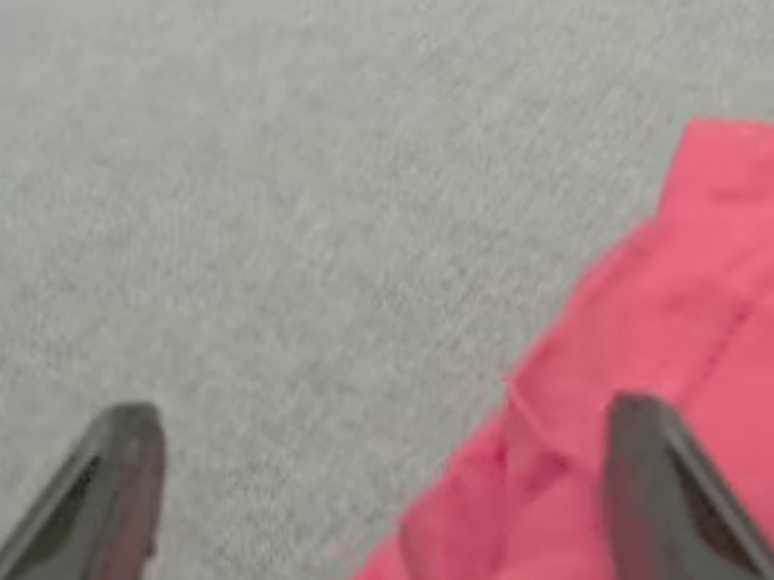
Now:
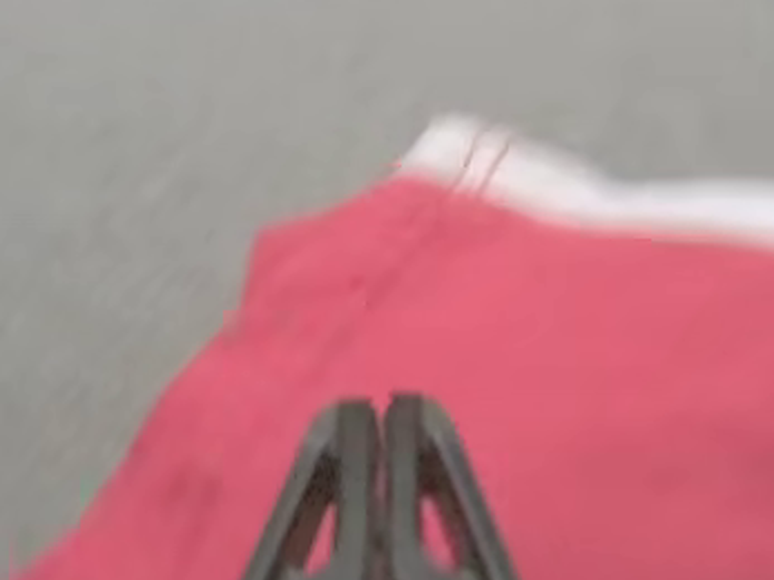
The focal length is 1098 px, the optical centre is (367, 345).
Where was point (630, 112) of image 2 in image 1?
out of view
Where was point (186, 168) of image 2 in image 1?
[532, 86]
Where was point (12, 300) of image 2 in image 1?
[379, 201]
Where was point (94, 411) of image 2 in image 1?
[485, 307]
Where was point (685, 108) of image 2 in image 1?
out of view
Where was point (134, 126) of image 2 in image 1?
[468, 45]
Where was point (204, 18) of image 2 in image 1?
out of view
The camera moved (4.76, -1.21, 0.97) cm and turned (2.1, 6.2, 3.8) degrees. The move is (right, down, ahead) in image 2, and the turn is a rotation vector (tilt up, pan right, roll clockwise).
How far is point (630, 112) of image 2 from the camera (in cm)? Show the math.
In image 1: out of view, so can't triangulate
Depth ≈ 24.3 cm
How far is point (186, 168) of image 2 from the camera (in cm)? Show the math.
In image 1: (532, 86)
Lens distortion: small
Corrected for the turn = (532, 86) rotated by (-2.1, -6.2, -3.8) degrees = (395, 124)
Shift in x = 395 - 186 = 209 px
Pixels from centre = 395 - 367 = 28 px
Depth = (focal length × move right - pixels from centre × move ahead) / shift = (1098 × 4.76 - 28 × 0.97) / 209 = (5226.48 - 27.16) / 209 = 5199.32 / 209 = 24.9 cm
